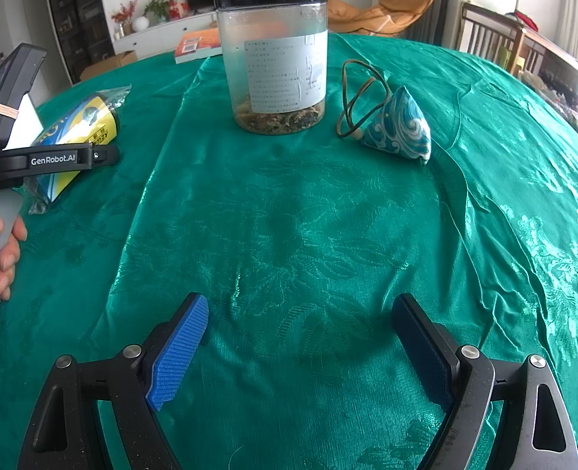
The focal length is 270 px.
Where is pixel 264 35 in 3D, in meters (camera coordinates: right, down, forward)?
(-0.017, -0.128, 0.136)

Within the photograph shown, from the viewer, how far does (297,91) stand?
173 mm

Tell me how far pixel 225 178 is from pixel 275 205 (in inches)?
1.71

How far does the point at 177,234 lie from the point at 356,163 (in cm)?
12.4

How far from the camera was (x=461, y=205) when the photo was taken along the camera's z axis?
14.3 centimetres

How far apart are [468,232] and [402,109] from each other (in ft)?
0.298

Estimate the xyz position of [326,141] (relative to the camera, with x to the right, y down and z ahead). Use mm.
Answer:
(28, -70, 190)

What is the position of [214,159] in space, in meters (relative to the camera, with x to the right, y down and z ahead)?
(-0.055, -0.055, 0.184)

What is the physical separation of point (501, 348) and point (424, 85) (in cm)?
30.1

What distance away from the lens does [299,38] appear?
140mm

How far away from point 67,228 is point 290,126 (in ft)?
0.640

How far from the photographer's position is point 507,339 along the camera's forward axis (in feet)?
0.309

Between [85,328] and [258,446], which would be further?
[85,328]

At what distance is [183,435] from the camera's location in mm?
83

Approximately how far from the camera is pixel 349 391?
0.094 meters

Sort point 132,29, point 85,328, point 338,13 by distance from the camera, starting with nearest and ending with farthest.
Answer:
point 85,328 → point 338,13 → point 132,29

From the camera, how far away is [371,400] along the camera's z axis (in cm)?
9.0

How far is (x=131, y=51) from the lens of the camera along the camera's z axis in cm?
190.8

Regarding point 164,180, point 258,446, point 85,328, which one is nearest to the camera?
point 258,446

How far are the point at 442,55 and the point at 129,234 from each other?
23.27 inches

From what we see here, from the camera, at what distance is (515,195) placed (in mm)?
153

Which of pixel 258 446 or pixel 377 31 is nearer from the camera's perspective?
pixel 258 446

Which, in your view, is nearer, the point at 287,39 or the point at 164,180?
the point at 287,39
